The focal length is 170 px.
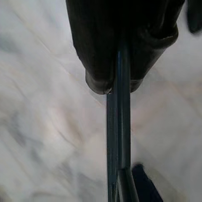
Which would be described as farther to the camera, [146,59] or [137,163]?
[137,163]

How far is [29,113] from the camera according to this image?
2.204 feet

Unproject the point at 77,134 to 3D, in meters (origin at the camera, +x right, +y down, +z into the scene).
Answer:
(-0.090, 0.134, 0.676)

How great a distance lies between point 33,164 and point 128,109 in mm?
749

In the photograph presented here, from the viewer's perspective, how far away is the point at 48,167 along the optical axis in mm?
701

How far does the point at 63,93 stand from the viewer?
0.653m

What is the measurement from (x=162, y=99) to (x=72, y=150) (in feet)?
1.340

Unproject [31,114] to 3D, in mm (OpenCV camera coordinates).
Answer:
(-268, 53, 672)

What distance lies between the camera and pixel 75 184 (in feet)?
2.315

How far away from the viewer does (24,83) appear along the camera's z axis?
655 mm

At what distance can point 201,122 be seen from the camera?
65.0 cm

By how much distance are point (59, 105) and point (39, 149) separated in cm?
20.1

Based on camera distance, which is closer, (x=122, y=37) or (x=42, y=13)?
(x=122, y=37)

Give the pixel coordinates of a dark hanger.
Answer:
(118,139)

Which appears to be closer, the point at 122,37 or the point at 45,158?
the point at 122,37

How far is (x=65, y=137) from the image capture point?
0.679 meters

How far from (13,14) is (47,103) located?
336 millimetres

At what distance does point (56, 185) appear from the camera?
711 mm
